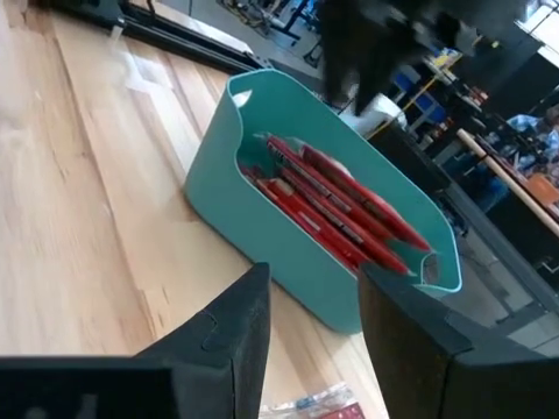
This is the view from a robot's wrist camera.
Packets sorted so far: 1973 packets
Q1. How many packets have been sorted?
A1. 1973 packets

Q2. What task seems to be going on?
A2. The gripper seems to be moving red packets into or out of a bin on a table.

Q3. Depth reading at the point at <524, 76>? Use a full sentence.
A3. The range from the camera to the point at <524, 76> is 277.5 centimeters.

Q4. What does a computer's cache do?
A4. It keeps frequently used data close at hand so it can be reached faster.

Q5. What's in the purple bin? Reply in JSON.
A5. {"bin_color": "teal", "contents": "red packets", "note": "the bin is teal, not purple"}

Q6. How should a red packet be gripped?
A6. Gently, by its edge

Q7. From where this photo was taken, how far away is the point at <249, 150>? Use a full sentence.
A7. The photo places the point at <249, 150> at a depth of 46.0 centimeters.

Q8. From this vantage point, how far off is the basket at <261, 233>? Use a full sentence.
A8. The basket at <261, 233> is at a depth of 33.7 centimeters.

